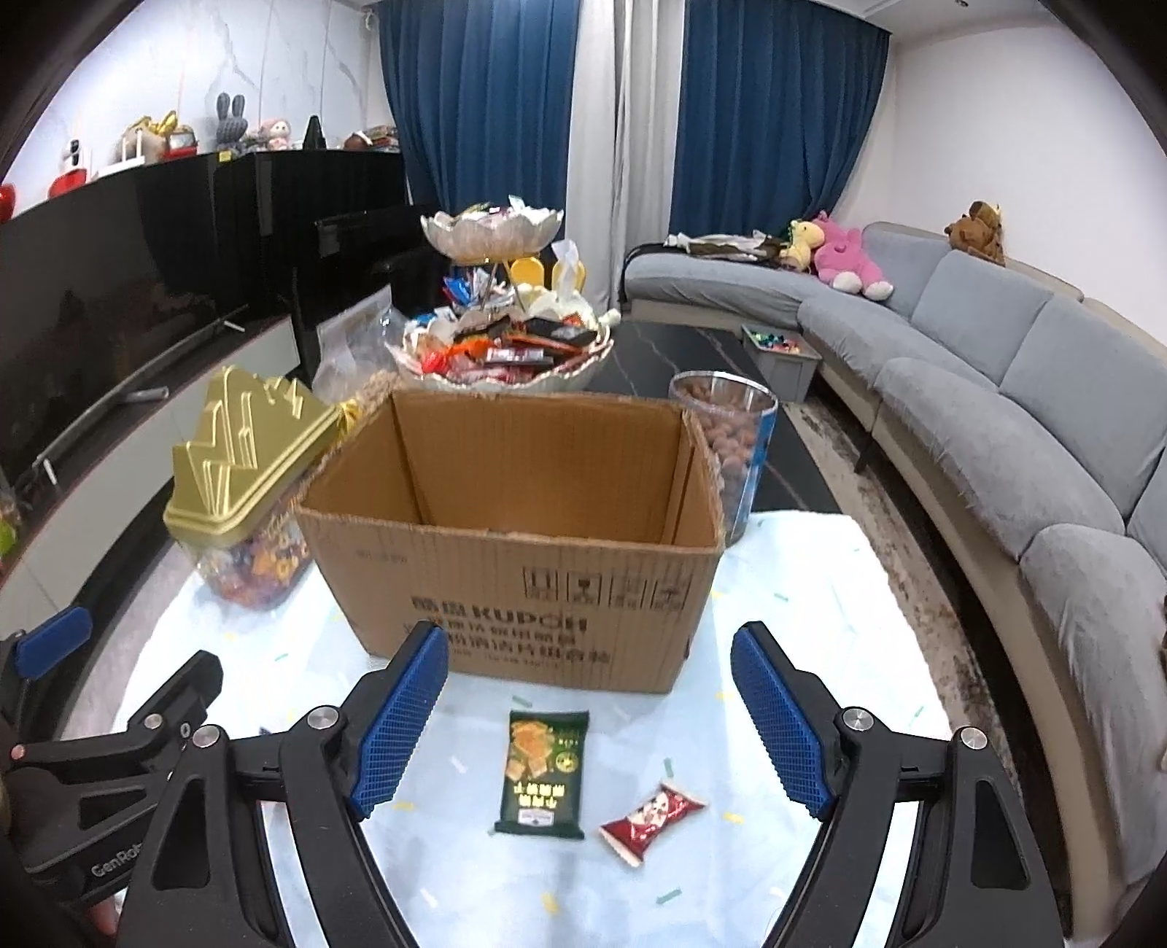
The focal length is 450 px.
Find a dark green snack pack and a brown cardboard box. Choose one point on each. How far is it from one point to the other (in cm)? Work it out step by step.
Dark green snack pack: at (543, 774), depth ≈ 23.6 cm
Brown cardboard box: at (524, 555), depth ≈ 20.5 cm
Difference in the image plane ≈ 14.0 cm
Depth difference = 23.6 − 20.5 = 3.1 cm
Distance = √(difference in the image plane² + depth difference²) = √(14.0² + 3.1²) = 14.3 cm
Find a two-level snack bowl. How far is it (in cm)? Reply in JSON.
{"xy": [502, 343], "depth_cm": 48.7}
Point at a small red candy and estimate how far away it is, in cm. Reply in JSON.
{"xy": [650, 819], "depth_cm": 20.8}
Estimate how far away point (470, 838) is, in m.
0.21
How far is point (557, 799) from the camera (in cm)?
22.2
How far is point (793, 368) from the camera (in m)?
1.51
